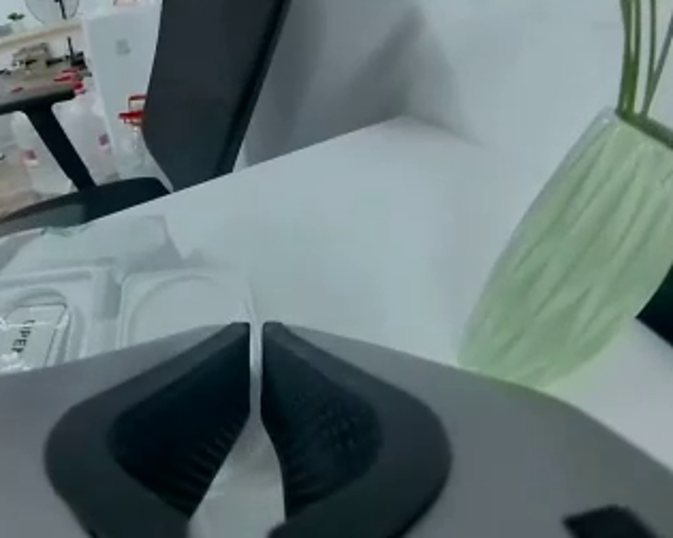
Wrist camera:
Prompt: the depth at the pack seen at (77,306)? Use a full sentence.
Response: As far as I can tell, the pack seen at (77,306) is 11.4 cm from the camera.

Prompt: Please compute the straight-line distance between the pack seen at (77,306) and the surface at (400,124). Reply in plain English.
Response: Straight-line distance, the pack seen at (77,306) to the surface at (400,124): 36.3 cm.

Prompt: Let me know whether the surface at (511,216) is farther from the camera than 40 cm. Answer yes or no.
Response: no

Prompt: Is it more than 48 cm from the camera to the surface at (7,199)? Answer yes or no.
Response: yes

